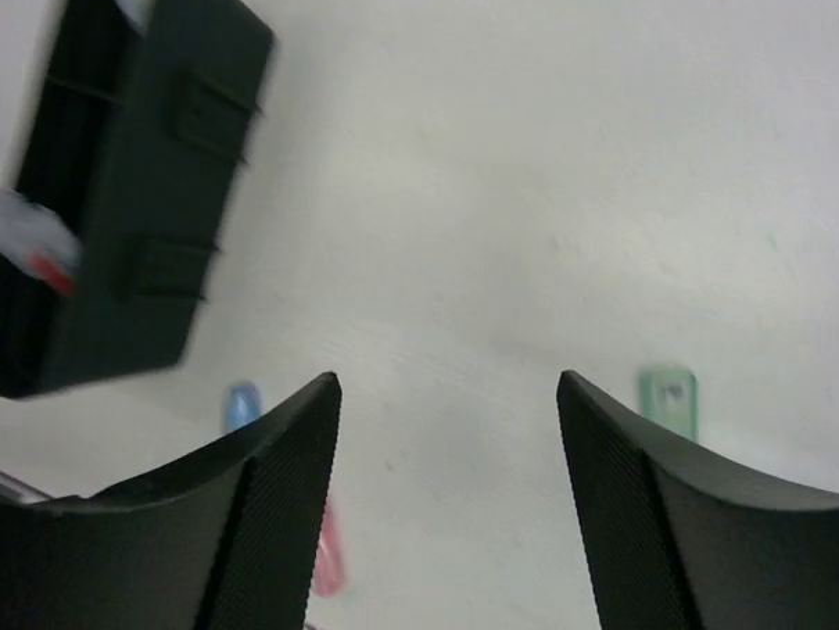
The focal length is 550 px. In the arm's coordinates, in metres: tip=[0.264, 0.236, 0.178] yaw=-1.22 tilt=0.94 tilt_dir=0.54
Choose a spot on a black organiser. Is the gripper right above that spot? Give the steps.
Black organiser: at (133, 154)
Going straight down, the gripper lands at: (528, 349)
Offset right in the picture ≈ -0.182 m
Offset up in the picture ≈ 0.097 m
Picture right, in the arm's axes = (cos(yaw), sin(yaw)) = (cos(-1.22), sin(-1.22)) = (0.344, -0.939)
Picture up, in the arm's axes = (-sin(yaw), cos(yaw)) = (0.939, 0.344)
Move = offset right × picture right + offset up × picture up = -0.182 × (0.344, -0.939) + 0.097 × (0.939, 0.344) = (0.028, 0.204) m
New position = tip + move = (0.264, 0.236) + (0.028, 0.204) = (0.292, 0.440) m
Length of the move = √(0.028² + 0.204²) = 0.206 m
Lined up (within 0.02 m)? 0.206 ≥ 0.02, so no
